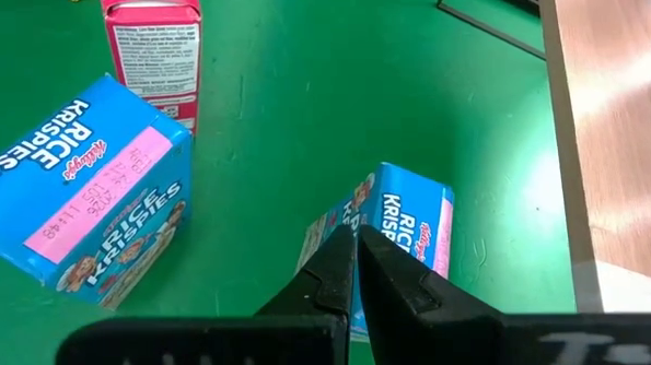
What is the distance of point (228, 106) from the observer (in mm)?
289

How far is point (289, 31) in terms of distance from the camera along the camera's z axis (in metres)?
0.34

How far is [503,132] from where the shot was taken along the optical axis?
1.277 feet

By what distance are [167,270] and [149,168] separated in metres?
0.12

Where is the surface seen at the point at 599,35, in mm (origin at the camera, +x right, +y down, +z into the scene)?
(185, -99, 238)

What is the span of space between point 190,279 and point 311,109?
0.556ft

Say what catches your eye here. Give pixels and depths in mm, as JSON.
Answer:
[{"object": "blue box", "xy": [403, 224], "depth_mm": 155}]

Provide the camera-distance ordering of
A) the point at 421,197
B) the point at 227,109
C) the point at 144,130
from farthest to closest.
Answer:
the point at 227,109 > the point at 421,197 > the point at 144,130

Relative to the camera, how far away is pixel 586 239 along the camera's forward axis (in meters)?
0.16

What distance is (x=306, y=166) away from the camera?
291 millimetres

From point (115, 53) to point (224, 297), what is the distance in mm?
155

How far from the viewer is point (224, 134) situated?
278mm

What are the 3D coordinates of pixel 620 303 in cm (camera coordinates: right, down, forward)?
(12.6, 5.1, 14.9)

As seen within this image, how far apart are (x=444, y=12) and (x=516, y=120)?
0.526ft

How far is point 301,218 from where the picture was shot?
10.74 inches

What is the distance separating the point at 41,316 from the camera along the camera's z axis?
0.20m

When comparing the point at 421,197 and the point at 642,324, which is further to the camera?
the point at 421,197

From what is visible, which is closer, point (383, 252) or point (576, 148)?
point (383, 252)
